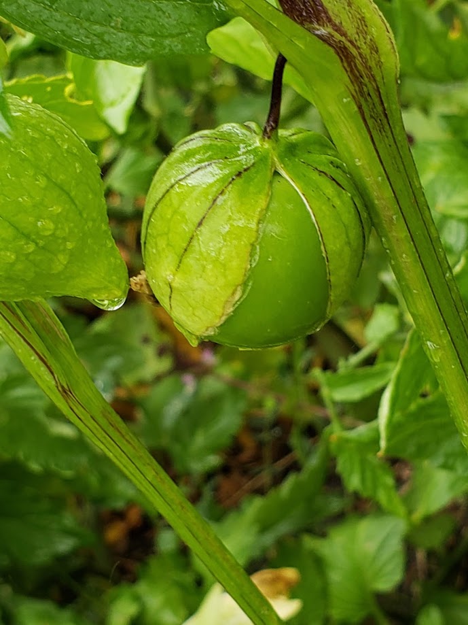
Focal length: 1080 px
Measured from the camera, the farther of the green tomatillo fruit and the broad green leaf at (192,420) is the broad green leaf.
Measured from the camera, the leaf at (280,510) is 16.3 inches away.
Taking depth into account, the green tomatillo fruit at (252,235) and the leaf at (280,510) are 9.6 inches apart.
